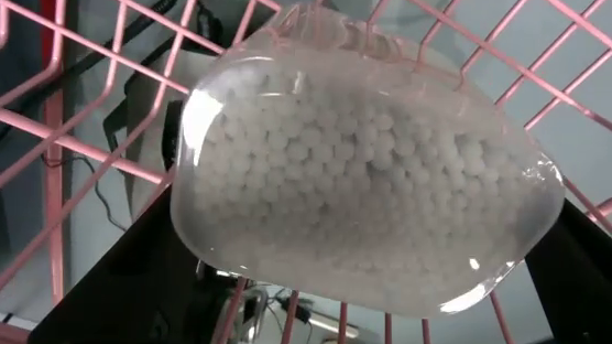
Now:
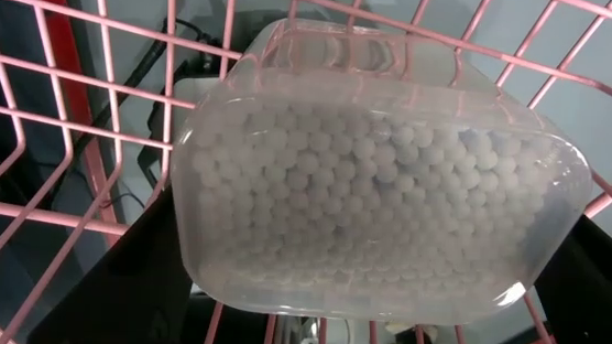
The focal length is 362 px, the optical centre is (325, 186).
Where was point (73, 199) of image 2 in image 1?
[19, 149]
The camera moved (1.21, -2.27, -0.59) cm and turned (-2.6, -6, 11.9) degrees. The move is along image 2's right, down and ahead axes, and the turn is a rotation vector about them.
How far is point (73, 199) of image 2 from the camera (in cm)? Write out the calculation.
Same point in image 1: (19, 149)
Lens distortion: small
Without the rotation = (19, 149) rotated by (2.6, 6, -11.9) degrees = (76, 191)
Shift in y = 191 - 199 = -8 px, too small to triangulate
Depth by eye: about 108.2 cm
